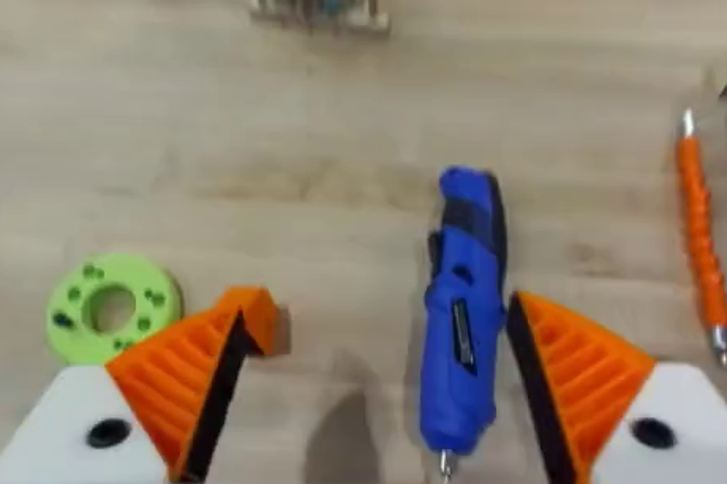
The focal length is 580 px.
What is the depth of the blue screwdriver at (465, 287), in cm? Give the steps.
True size ≈ 20.9 cm
Endpoints: (455, 469), (473, 169)
Size in the image = sqrt((473 - 455)^2 + (469 - 169)^2) = 301 px
Depth = focal length * true size / size in the image = 580 * 20.9 / 301 = 40.3 cm
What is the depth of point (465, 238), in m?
0.40
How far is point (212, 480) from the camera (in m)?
0.38
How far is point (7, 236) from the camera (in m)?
0.45
